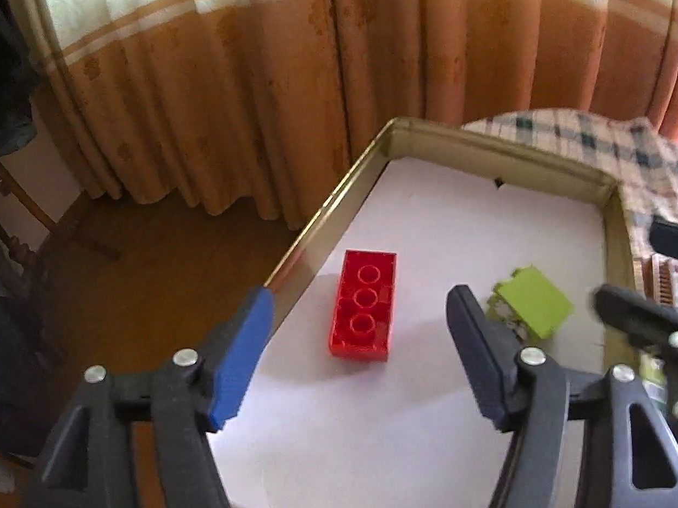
[request] Looking at the picture, what's the actual width of the red toy brick seen at <360, 333>? Round it.
[reply] 3 centimeters.
[request] How far is it from the gold tray seen at <478, 154> over to the red toy brick seen at <360, 333>? Round it.
[reply] 17 centimeters.
[request] Quick one: the gold tray seen at <478, 154> or the red toy brick seen at <360, 333>, which is farther out from the camera?
[reply] The gold tray.
